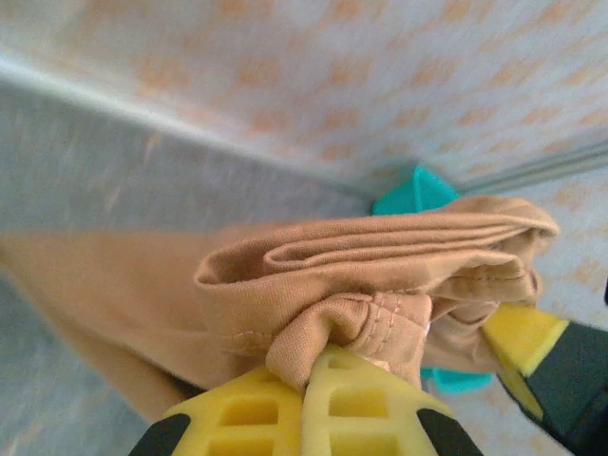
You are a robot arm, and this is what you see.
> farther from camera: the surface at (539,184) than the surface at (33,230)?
yes
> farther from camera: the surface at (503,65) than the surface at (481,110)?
no
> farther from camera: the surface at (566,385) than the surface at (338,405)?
yes
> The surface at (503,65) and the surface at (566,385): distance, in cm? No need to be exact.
34
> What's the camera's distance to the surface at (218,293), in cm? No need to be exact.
8
